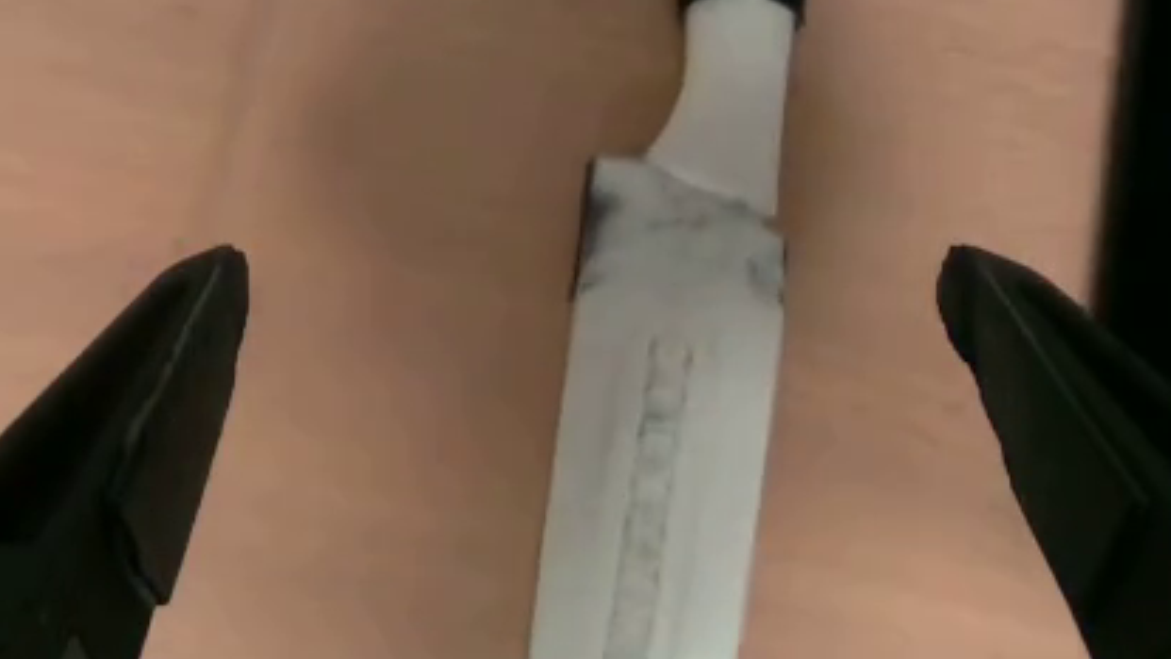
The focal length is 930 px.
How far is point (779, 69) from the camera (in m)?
0.21
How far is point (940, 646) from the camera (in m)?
0.20
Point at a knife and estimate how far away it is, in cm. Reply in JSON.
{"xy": [683, 465], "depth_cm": 18.9}
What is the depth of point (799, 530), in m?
0.20
